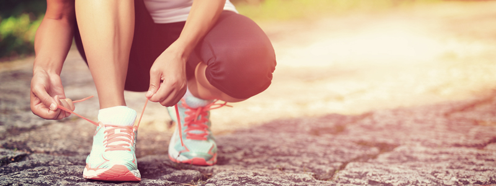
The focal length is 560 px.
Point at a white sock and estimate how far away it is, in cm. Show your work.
Pixel: (117, 116)
Edges: (98, 115), (135, 116)
Span in pixels = sqrt((135 - 98)^2 + (116 - 115)^2) = 37 px
Actual span: about 6.5 cm
Distance from the camera = focal length * actual span / span in pixels = 560 * 6.5 / 37 = 98.4 cm
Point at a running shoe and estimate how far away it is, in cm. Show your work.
Pixel: (193, 135)
Edges: (186, 97), (194, 164)
Span in pixels = sqrt((194 - 186)^2 + (164 - 97)^2) = 67 px
Actual span: about 14.5 cm
Distance from the camera = focal length * actual span / span in pixels = 560 * 14.5 / 67 = 121.2 cm
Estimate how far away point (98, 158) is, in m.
0.969
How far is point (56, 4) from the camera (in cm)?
105.0
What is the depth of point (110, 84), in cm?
99.3
